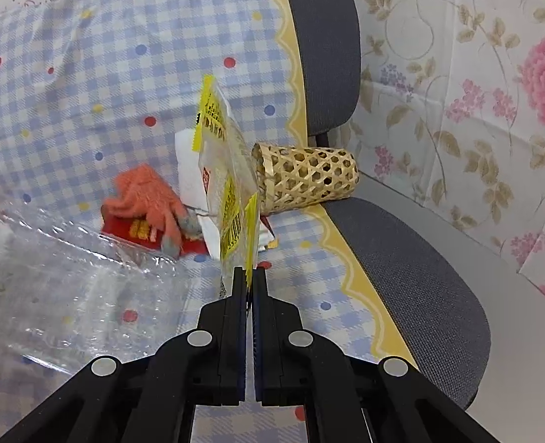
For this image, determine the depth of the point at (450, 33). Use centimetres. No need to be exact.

32 cm

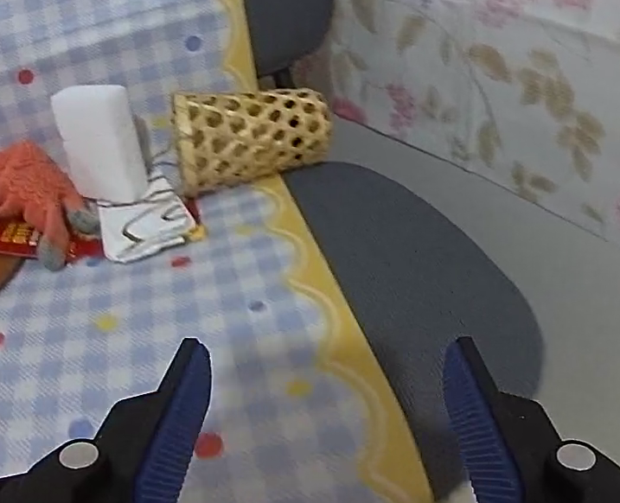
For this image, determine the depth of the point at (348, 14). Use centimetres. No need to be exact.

60 cm

